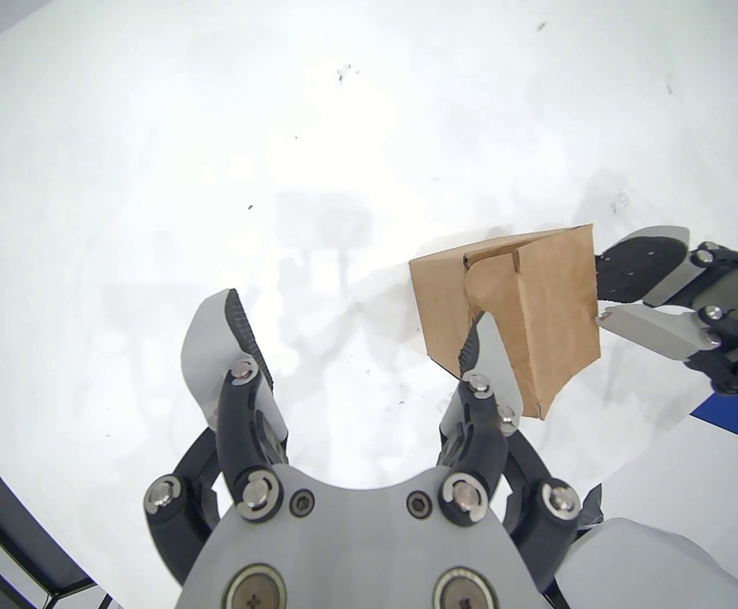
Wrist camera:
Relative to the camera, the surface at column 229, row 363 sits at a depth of 8.2 cm.
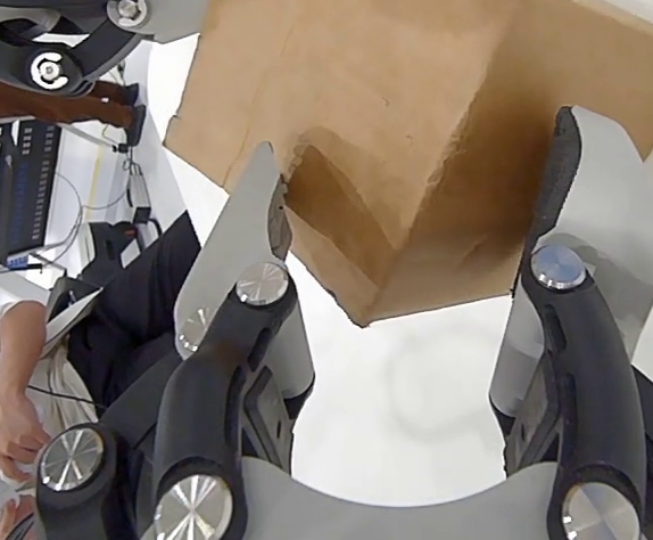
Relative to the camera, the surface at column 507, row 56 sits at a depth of 8.8 cm.
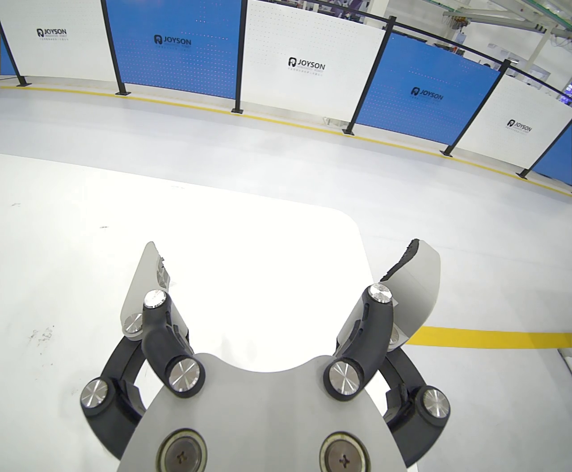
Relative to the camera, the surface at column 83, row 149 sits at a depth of 142.0 cm.
